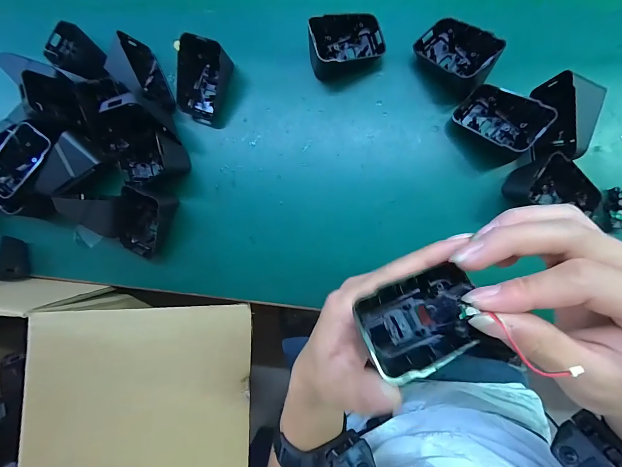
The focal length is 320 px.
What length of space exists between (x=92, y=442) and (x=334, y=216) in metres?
0.29

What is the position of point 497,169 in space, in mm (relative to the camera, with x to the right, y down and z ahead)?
(172, -58, 291)

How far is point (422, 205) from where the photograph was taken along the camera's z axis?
29.3 cm

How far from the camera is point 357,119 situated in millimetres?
306

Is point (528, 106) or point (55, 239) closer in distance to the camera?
point (528, 106)

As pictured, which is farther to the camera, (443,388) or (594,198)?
(443,388)

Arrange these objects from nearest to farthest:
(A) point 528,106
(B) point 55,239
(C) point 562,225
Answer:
1. (C) point 562,225
2. (A) point 528,106
3. (B) point 55,239

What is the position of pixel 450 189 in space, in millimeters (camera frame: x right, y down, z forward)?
(128, -41, 292)

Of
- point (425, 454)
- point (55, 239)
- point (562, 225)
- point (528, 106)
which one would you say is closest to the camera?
point (562, 225)

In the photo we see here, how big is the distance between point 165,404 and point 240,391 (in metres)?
0.07

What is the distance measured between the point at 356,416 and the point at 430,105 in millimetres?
359

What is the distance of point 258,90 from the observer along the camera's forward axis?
323mm

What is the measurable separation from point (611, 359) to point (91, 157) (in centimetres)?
41.4

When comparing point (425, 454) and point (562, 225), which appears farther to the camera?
point (425, 454)

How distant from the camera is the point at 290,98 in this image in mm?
318

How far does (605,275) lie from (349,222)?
0.20 metres

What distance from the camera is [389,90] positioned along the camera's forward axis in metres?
0.31

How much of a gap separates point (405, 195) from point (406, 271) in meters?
0.14

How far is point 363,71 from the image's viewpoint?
1.014 feet

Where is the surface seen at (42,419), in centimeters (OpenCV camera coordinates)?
(-21.2, 14.7, 25.0)

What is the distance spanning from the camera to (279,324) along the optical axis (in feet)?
1.12

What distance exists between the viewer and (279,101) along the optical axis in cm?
32.0

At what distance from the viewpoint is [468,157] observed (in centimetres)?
29.5
